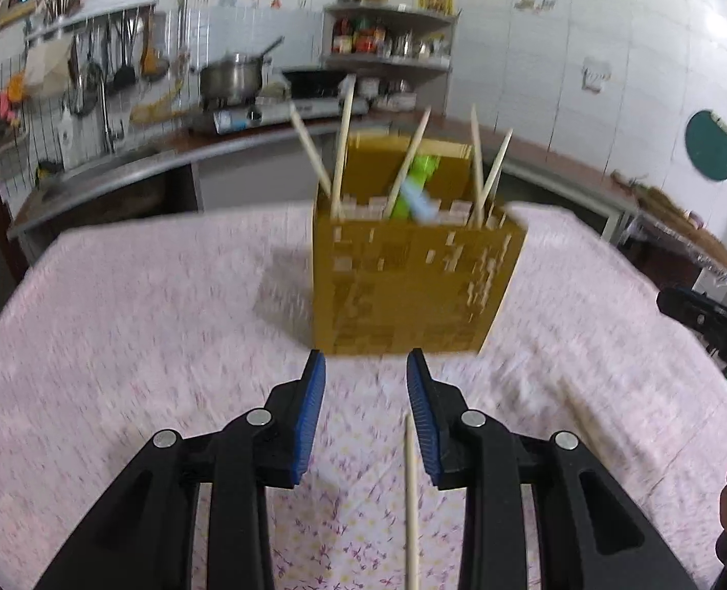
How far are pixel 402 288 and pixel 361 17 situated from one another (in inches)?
72.66

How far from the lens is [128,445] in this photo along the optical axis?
0.559 ft

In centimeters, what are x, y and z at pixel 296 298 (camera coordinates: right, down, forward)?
(-6.7, 0.4, 31.5)

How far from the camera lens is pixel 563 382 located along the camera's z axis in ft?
0.823

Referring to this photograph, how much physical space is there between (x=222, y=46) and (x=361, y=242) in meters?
1.491

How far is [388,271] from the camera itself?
214 mm

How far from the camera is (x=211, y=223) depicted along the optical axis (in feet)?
1.377

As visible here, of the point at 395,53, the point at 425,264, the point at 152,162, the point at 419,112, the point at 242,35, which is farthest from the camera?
the point at 419,112

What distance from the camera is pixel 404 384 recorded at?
9.75 inches

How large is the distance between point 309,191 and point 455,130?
2.286 feet

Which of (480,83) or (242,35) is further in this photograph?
(480,83)

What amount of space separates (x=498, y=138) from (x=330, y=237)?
4.483ft

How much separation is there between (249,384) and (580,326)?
1.176 ft

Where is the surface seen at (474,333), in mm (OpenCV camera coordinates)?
(96, 34, 263)

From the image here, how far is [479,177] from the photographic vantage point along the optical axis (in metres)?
0.246

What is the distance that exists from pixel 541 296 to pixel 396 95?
1.703 meters

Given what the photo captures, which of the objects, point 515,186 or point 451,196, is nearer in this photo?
point 451,196

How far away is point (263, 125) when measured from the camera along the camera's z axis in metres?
0.927

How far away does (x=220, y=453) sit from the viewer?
0.064 metres

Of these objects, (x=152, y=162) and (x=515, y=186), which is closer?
(x=152, y=162)

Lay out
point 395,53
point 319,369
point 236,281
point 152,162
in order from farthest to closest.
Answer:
point 395,53 → point 152,162 → point 236,281 → point 319,369

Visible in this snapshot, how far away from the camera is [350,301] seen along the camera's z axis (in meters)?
0.228

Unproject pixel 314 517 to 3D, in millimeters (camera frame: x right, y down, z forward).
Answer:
(-31, 140, 162)
